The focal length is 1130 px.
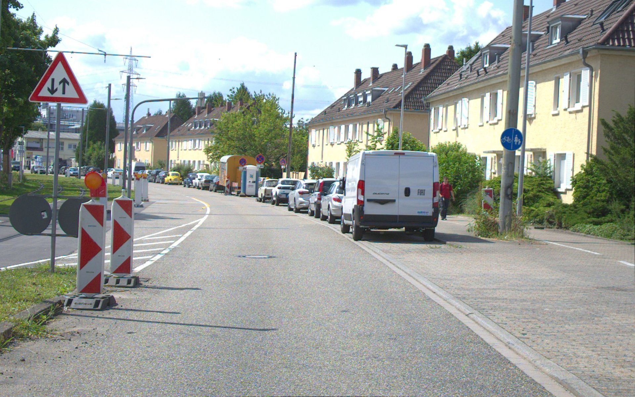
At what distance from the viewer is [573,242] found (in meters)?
28.1

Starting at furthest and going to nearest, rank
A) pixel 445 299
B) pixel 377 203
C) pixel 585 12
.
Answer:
pixel 585 12 → pixel 377 203 → pixel 445 299

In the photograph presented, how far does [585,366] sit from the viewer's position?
30.9ft

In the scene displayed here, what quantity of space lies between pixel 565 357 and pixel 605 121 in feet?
98.3

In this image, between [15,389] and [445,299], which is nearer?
[15,389]

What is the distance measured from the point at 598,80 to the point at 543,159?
21.7ft

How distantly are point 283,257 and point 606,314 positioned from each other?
9.34 metres

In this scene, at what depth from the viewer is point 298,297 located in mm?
14678

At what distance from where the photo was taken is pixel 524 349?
33.3 ft

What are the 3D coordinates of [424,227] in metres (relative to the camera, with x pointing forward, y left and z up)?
(27.54, -2.66, -0.79)

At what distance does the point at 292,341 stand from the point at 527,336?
239 cm

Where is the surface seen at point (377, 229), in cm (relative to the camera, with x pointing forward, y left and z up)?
(2809, -154, -85)

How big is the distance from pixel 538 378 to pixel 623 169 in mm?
26724

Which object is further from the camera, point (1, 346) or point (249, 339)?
point (249, 339)

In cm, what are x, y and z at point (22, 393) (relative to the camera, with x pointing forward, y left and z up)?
(791, 204, -138)

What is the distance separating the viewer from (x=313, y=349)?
10153 millimetres

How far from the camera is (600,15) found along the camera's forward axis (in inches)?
1773

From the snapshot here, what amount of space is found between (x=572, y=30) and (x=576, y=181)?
7473 mm

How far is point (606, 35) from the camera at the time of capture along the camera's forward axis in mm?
40114

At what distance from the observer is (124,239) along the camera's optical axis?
15.2 metres

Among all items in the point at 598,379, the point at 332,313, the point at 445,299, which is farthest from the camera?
the point at 445,299

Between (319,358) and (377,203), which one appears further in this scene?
(377,203)

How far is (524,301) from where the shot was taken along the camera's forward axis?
48.4 feet
